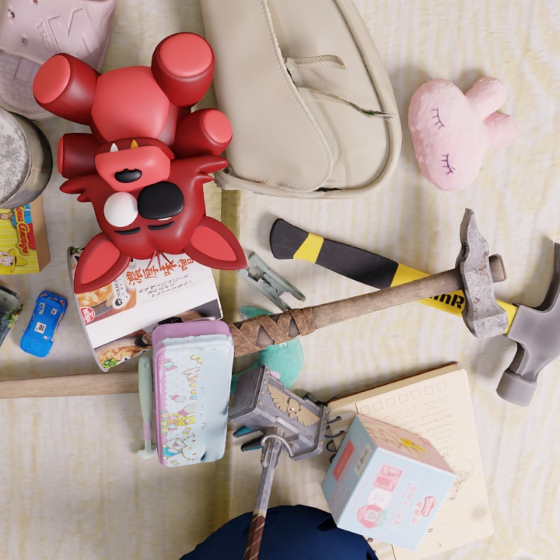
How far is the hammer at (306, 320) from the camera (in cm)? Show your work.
Edge pixels: (235, 356), (483, 237)
Real span across the line of sight: about 26.9 cm
Span in the image = sqrt((483 - 235)^2 + (356 - 237)^2) = 275 px
Focal length: about 710 px
Distance = focal length * real span / span in the image = 710 * 26.9 / 275 = 69.5 cm
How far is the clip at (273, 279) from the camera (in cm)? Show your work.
Edge pixels: (247, 251), (304, 300)
Real span across the line of sight: about 7.7 cm
Span in the image = sqrt((304 - 247)^2 + (300 - 251)^2) = 75 px
Distance = focal length * real span / span in the image = 710 * 7.7 / 75 = 72.9 cm
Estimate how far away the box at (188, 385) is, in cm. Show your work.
Edge pixels: (192, 321), (198, 463)
Real span across the line of sight: about 14.1 cm
Span in the image = sqrt((198 - 192)^2 + (463 - 321)^2) = 142 px
Distance = focal length * real span / span in the image = 710 * 14.1 / 142 = 70.5 cm
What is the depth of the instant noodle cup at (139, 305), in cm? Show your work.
Edge pixels: (84, 332), (212, 273)
Real span across the line of sight: about 13.6 cm
Span in the image = sqrt((212 - 84)^2 + (332 - 273)^2) = 141 px
Distance = focal length * real span / span in the image = 710 * 13.6 / 141 = 68.5 cm
